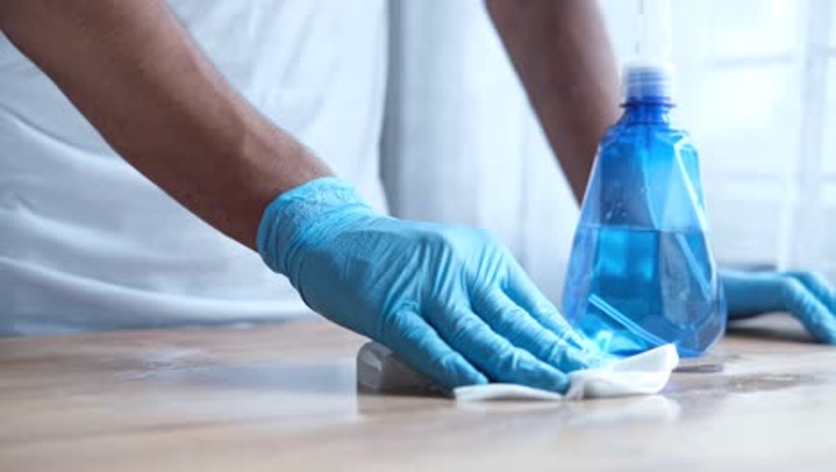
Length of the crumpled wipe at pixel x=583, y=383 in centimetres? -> 18.1 centimeters.
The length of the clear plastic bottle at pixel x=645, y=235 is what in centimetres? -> 18.2 centimeters.
